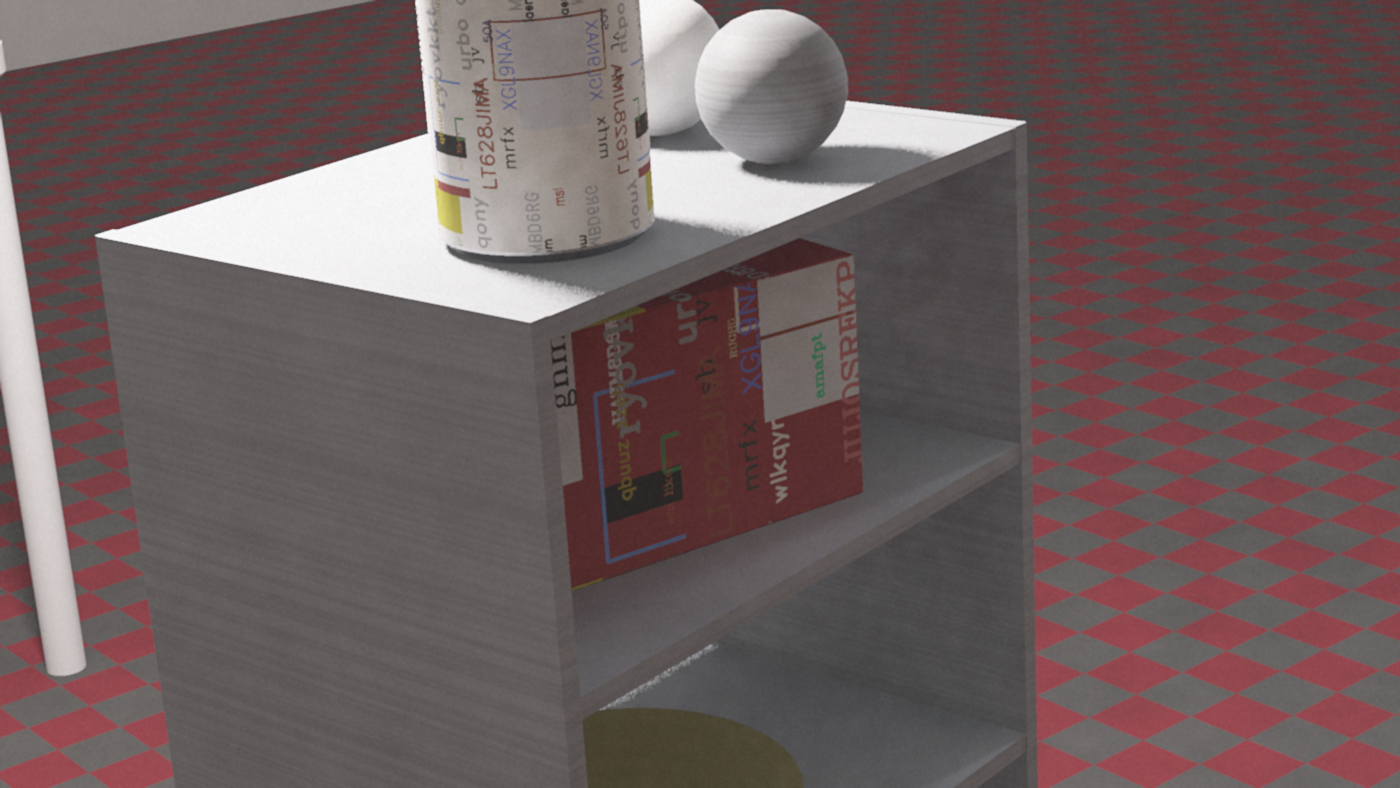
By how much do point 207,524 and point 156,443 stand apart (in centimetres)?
3.5

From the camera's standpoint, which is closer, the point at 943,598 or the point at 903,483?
the point at 903,483

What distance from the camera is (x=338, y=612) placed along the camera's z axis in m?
0.869

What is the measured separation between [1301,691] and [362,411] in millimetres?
997

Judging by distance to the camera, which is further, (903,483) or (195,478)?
(903,483)

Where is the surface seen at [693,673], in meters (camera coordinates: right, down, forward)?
(-0.003, 0.126, 1.127)

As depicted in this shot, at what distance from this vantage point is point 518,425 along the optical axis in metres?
0.783

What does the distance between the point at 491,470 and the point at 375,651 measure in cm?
10.3

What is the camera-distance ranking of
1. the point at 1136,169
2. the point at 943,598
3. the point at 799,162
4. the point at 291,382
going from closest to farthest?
the point at 291,382
the point at 799,162
the point at 943,598
the point at 1136,169

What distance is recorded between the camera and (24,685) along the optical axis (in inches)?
70.56

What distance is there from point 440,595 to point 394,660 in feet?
0.131

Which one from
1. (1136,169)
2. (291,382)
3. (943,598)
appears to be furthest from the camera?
(1136,169)

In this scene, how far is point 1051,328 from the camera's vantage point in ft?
7.931

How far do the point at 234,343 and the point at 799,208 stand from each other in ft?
0.660

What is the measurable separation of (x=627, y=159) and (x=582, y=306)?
0.223 ft

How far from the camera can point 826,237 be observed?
3.416 ft

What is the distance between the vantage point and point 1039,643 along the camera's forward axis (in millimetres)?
1757

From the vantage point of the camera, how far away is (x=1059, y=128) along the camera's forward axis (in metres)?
3.175

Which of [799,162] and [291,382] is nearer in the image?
[291,382]

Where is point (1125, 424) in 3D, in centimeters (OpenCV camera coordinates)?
(36.7, 2.6, 215.7)

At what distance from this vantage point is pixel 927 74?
11.549 ft

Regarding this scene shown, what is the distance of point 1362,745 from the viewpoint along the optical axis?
1588 mm

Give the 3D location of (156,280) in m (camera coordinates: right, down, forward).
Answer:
(-0.191, -0.040, 0.879)
